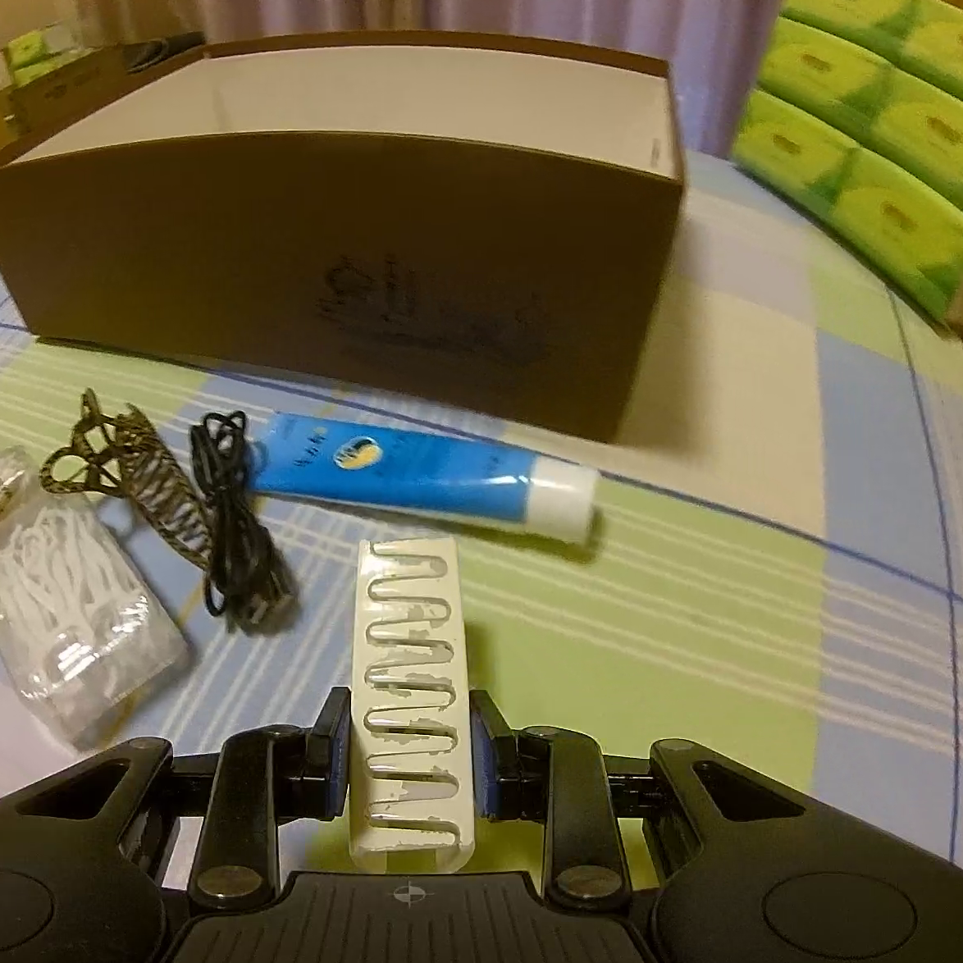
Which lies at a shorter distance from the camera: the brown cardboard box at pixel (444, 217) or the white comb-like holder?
The white comb-like holder is nearer the lens.
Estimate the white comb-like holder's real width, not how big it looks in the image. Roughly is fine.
The white comb-like holder: about 25 mm.
